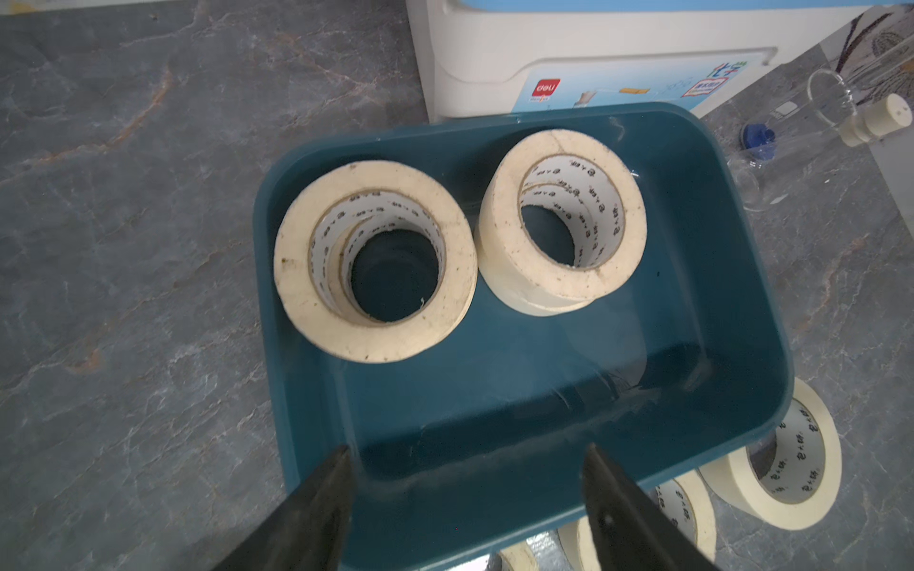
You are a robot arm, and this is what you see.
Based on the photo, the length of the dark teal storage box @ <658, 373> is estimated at 35.4 cm.
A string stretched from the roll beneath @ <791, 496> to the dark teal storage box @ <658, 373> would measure 13.4 cm.
